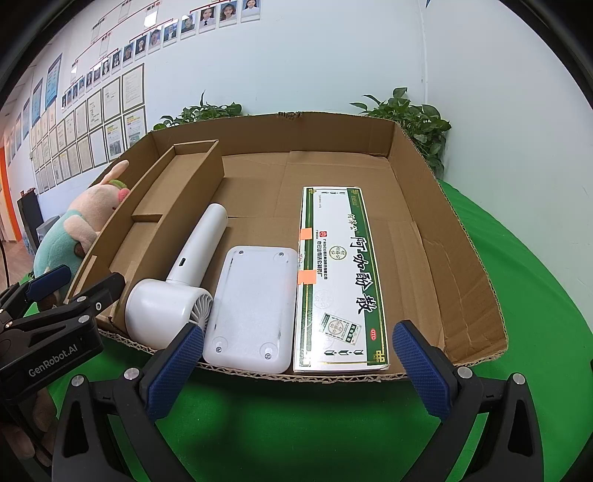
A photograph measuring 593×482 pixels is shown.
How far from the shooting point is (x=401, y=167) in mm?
274

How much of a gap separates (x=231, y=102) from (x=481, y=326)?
1.276 m

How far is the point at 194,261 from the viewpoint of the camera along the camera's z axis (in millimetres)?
178

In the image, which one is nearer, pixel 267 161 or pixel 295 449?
pixel 295 449

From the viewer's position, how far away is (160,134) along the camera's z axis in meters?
0.320

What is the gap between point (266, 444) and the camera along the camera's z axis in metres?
0.110

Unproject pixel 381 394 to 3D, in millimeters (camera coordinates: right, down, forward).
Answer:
(62, 98, 135)

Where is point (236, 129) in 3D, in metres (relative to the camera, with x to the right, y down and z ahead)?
(-0.097, -0.209, 0.316)

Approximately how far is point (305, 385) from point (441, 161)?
1.009 metres

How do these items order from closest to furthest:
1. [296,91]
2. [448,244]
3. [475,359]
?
[475,359]
[448,244]
[296,91]

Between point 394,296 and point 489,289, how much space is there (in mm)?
86

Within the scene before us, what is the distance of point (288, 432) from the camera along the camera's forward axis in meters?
0.118

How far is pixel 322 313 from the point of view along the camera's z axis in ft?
0.468

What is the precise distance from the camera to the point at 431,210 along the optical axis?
0.195 meters

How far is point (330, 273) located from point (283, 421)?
0.360 ft

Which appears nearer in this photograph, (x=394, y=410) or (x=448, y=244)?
(x=394, y=410)

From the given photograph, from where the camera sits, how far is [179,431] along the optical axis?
0.360 ft
